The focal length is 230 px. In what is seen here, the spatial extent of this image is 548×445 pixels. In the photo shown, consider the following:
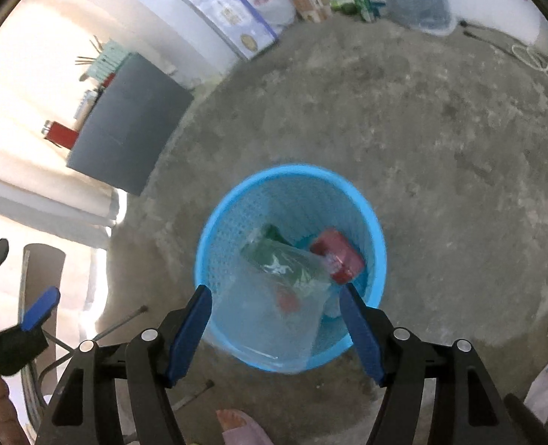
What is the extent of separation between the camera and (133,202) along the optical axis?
1019 millimetres

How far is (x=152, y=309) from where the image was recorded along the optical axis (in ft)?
2.36

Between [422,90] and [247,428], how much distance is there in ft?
3.18

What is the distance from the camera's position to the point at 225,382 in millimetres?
510

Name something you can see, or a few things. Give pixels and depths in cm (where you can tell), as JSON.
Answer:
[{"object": "dark cabinet", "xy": [129, 125], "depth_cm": 77.1}, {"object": "clear plastic container", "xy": [271, 323]}, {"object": "green packet", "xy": [276, 257]}, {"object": "red milk-drink can", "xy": [338, 255]}, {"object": "blue mesh basket", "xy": [211, 248]}]

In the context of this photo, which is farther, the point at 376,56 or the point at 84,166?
the point at 84,166

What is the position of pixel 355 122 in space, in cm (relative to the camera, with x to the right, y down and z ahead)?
(21.1, -26.2, 53.5)

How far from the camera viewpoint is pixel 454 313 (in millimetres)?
313

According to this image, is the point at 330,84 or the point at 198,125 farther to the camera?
the point at 198,125

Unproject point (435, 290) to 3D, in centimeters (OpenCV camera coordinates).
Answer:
(30.7, 12.6, 34.6)

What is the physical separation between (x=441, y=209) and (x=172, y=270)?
2.560 feet

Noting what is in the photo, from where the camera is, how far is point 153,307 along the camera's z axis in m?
0.71

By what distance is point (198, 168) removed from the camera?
2.622ft

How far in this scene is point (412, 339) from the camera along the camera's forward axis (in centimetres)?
6.2

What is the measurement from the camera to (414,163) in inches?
16.94

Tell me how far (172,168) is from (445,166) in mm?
968

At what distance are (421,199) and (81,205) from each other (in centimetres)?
130.3

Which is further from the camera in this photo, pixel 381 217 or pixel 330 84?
pixel 330 84
